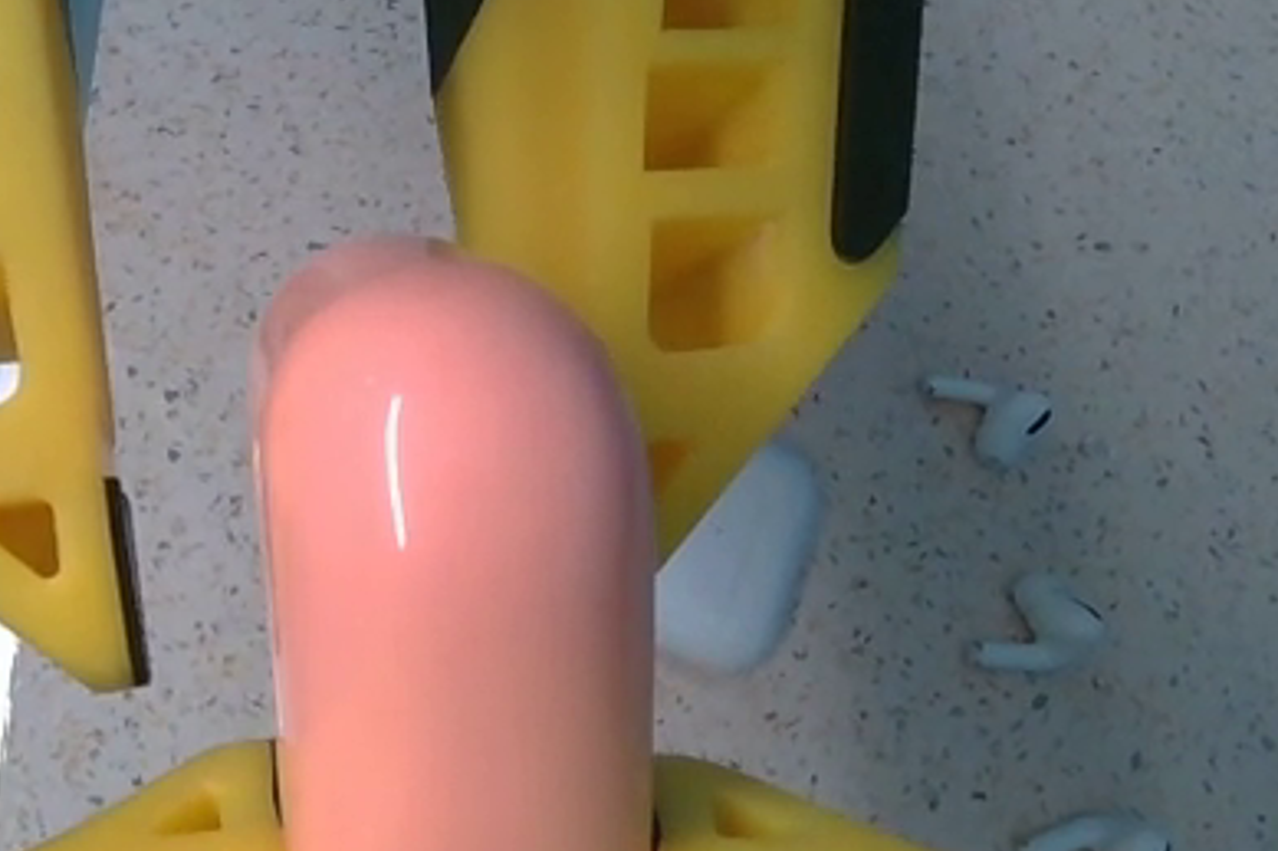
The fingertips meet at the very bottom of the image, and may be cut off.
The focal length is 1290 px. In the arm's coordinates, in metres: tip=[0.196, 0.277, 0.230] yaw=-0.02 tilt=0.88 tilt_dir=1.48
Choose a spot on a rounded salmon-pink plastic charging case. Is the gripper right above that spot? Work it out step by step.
Rounded salmon-pink plastic charging case: pixel (458, 639)
Where the gripper would land: (480, 832)
Gap right in the image ≈ -0.003 m
Gap up in the image ≈ 0.006 m
Image right, in the arm's axes = (cos(yaw), sin(yaw)) = (cos(-0.02), sin(-0.02)) = (1.000, -0.020)
Image up, in the arm's axes = (-sin(yaw), cos(yaw)) = (0.020, 1.000)
Move = gap right × image right + gap up × image up = -0.003 × (1.000, -0.020) + 0.006 × (0.020, 1.000) = (-0.003, 0.006) m
New position = tip + move = (0.196, 0.277) + (-0.003, 0.006) = (0.193, 0.283) m
Distance to move = √((-0.003)² + 0.006²) = 0.007 m
Lined up (within 0.02 m)? 0.007 < 0.02, so yes
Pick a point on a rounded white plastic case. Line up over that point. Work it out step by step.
Rounded white plastic case: pixel (737, 556)
Where the gripper would land: (480, 832)
Gap right in the image ≈ 0.080 m
Gap up in the image ≈ 0.075 m
Image right, in the arm's axes = (cos(yaw), sin(yaw)) = (cos(-0.02), sin(-0.02)) = (1.000, -0.020)
Image up, in the arm's axes = (-sin(yaw), cos(yaw)) = (0.020, 1.000)
Move = gap right × image right + gap up × image up = 0.080 × (1.000, -0.020) + 0.075 × (0.020, 1.000) = (0.082, 0.073) m
New position = tip + move = (0.196, 0.277) + (0.082, 0.073) = (0.278, 0.350) m
Distance to move = √(0.082² + 0.073²) = 0.110 m
Lined up already (within 0.02 m)? 0.110 ≥ 0.02, so no
